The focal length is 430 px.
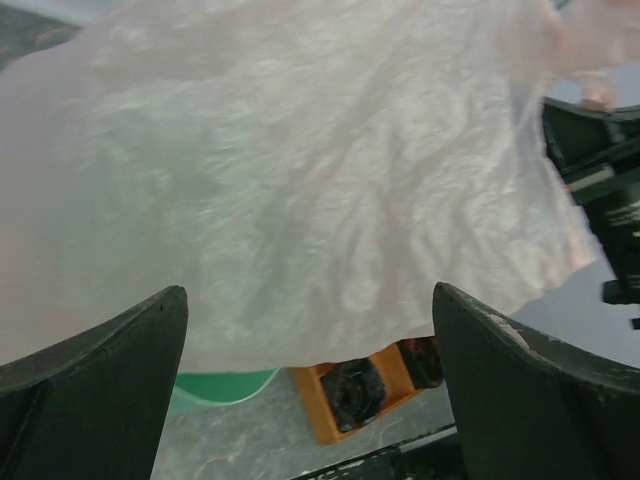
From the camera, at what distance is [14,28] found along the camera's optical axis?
599mm

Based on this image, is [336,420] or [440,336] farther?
[336,420]

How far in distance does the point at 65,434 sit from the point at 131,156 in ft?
0.409

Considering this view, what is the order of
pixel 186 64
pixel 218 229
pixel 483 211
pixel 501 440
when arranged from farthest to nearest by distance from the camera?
pixel 483 211 → pixel 218 229 → pixel 186 64 → pixel 501 440

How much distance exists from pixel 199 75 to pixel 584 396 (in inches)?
6.59

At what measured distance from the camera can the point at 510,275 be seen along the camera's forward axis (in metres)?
0.218

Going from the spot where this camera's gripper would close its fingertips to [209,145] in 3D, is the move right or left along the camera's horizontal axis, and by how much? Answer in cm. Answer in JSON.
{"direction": "left", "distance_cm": 4.2}

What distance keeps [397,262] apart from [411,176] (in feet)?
0.140

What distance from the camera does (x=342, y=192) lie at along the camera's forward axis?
20.6 cm

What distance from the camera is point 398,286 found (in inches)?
8.49

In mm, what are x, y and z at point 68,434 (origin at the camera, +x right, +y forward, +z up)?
(-45, 76, -35)

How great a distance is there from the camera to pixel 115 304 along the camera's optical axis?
0.636ft

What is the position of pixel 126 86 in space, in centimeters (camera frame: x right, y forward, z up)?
(-7.7, 16.9, 6.1)

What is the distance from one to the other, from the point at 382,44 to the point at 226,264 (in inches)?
4.84

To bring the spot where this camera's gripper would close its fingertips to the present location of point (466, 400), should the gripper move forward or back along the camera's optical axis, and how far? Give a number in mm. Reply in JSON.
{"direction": "back", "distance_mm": 33}

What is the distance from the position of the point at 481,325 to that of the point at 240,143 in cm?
12.5

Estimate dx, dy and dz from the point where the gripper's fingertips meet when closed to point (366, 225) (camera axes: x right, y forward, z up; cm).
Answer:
(2.7, 6.2, 2.6)

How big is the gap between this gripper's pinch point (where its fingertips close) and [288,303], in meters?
0.063

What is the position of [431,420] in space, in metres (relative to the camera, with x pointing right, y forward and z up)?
(0.189, 0.734, -0.307)

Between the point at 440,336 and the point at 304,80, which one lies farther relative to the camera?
the point at 304,80

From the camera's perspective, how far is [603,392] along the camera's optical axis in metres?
0.063

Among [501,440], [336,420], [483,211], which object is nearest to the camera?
[501,440]

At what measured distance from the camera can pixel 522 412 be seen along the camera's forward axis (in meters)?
0.086

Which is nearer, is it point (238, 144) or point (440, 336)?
point (440, 336)

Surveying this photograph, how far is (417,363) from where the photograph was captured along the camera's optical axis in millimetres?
682

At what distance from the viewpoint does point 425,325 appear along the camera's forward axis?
0.221m

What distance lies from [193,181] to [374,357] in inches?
22.64
